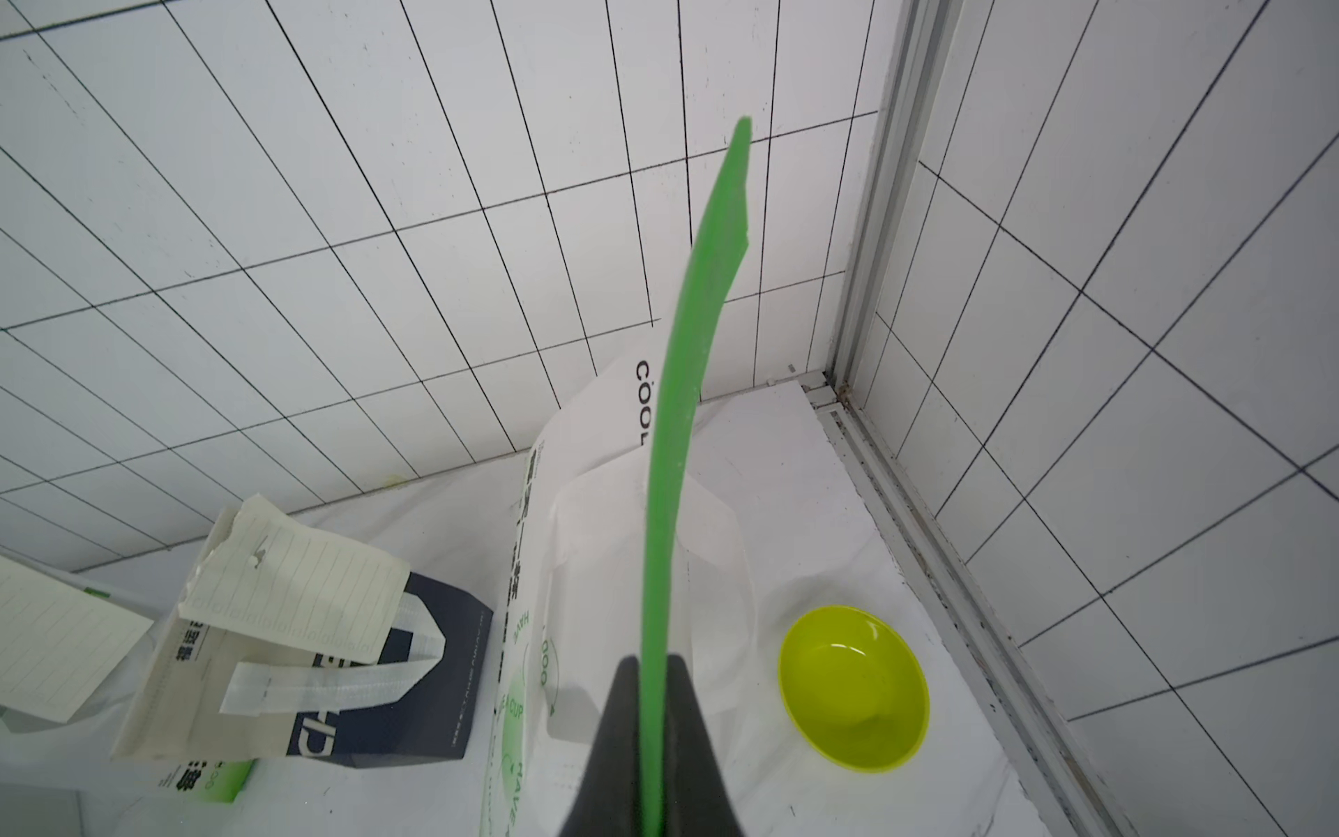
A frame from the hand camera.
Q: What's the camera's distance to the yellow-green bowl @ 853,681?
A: The camera is 0.410 m from the yellow-green bowl @ 853,681.
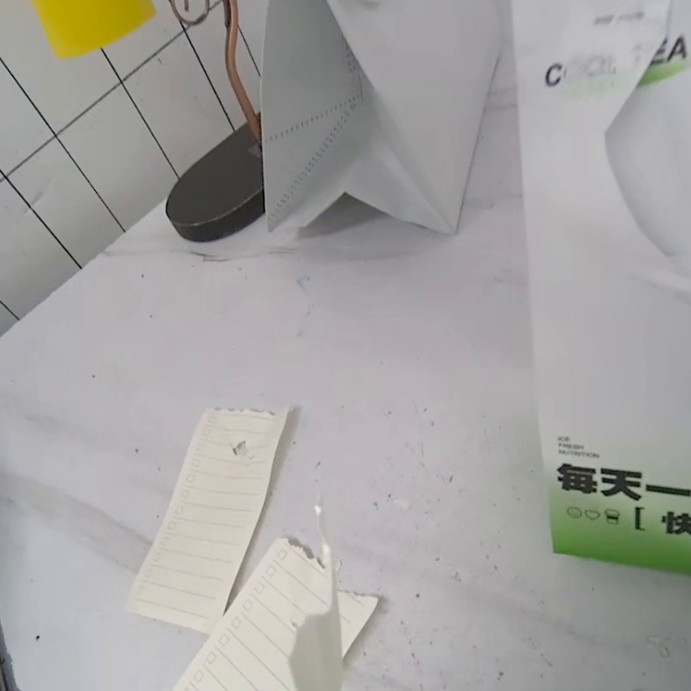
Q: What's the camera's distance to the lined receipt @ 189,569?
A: The camera is 0.351 m from the lined receipt @ 189,569.
